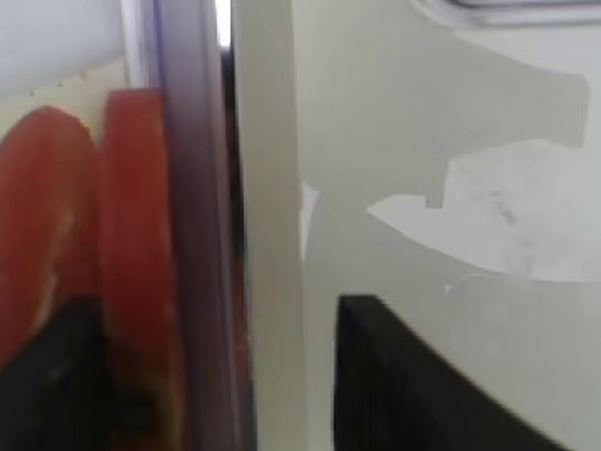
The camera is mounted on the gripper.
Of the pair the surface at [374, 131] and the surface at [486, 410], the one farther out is the surface at [374, 131].
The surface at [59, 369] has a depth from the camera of 0.092 m.
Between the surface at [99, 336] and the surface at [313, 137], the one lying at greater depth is the surface at [313, 137].
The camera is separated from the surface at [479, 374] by 0.175 m.
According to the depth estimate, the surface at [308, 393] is 0.179 m from the camera.
